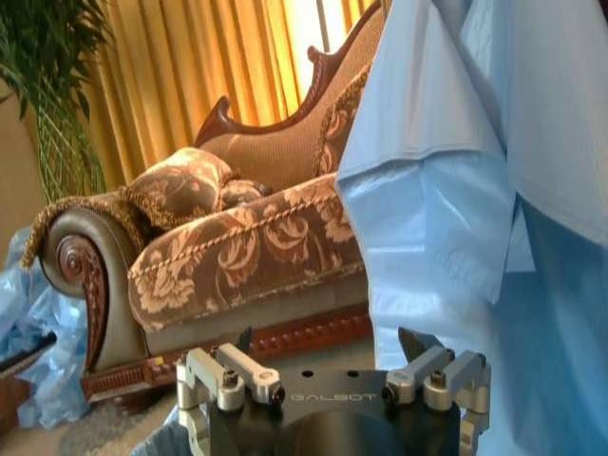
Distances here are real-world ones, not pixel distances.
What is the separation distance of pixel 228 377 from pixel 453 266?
0.165m

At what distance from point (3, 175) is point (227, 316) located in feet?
7.140

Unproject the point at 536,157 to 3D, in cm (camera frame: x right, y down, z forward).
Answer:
(11.0, -2.7, 14.7)

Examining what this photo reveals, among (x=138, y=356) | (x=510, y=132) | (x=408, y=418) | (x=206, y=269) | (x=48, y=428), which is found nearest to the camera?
(x=408, y=418)

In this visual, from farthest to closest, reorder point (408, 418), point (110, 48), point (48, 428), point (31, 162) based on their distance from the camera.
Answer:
1. point (110, 48)
2. point (31, 162)
3. point (48, 428)
4. point (408, 418)

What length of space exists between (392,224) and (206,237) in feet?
2.628

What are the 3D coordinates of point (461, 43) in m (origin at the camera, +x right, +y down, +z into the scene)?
(0.092, -0.085, 0.184)

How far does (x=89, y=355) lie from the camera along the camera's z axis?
1.084m

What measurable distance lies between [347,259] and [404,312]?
63.2 cm

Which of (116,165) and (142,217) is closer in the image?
(142,217)

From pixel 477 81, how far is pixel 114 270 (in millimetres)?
1146

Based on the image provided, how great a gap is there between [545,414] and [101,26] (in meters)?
2.629

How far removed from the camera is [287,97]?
2389mm

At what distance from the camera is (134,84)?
8.212 feet

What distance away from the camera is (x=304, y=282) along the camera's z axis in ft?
2.985

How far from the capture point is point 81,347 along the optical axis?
1.297 m

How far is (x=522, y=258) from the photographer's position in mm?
188

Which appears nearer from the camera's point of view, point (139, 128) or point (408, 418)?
point (408, 418)

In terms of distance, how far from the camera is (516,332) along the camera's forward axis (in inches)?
8.45

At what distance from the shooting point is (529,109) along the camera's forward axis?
0.487 ft

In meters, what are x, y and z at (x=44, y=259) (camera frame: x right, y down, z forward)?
(-0.884, 0.069, 1.027)

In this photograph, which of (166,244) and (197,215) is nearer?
(166,244)

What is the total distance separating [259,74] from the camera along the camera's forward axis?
239.7 centimetres
